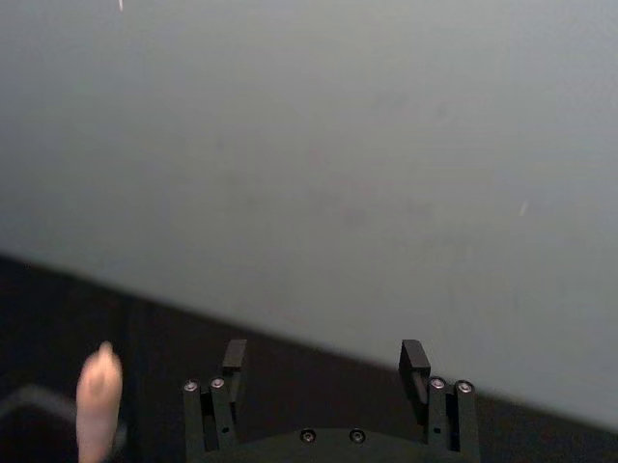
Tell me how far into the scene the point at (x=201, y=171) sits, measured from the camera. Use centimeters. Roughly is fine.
About 44 cm
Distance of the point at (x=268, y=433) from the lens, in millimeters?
About 335 mm
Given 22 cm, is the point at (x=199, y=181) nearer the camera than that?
No
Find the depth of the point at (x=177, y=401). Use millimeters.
About 357 mm
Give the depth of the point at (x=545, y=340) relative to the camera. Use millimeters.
About 376 mm
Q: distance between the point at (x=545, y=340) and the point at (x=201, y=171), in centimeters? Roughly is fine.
About 41 cm
